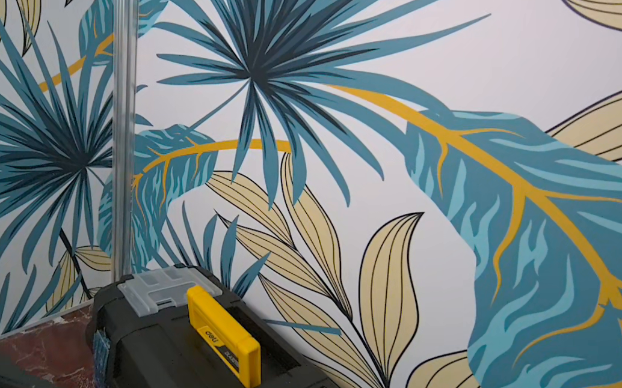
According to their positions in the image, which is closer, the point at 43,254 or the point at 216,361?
the point at 216,361

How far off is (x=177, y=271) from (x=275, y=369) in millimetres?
215

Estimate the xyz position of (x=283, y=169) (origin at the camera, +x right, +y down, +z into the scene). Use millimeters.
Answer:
(-49, -34, 635)

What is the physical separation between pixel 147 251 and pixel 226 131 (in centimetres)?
33.8

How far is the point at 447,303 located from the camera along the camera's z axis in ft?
1.811

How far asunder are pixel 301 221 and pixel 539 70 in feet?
1.042

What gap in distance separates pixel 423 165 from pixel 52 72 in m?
0.612

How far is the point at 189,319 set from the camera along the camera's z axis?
0.483m

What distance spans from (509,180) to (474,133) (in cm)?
5.9

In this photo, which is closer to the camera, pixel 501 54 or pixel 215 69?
pixel 501 54

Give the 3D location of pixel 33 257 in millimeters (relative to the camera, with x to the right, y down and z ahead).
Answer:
(-540, 114, 683)

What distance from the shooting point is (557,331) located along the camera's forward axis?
1.657 feet

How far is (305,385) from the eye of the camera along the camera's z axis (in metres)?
0.439

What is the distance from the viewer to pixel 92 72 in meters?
0.710

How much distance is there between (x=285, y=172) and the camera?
0.635 m

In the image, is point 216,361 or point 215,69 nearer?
point 216,361

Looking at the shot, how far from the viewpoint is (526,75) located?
1.609ft

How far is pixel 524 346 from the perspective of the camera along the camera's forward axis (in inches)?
20.48

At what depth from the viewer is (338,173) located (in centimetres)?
59.6

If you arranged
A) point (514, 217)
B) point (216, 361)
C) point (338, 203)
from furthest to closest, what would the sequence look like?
point (338, 203), point (514, 217), point (216, 361)

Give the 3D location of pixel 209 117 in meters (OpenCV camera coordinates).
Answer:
(-0.180, -0.125, 0.691)

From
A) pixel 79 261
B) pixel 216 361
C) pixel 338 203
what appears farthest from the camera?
pixel 79 261

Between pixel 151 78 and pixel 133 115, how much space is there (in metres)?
0.089
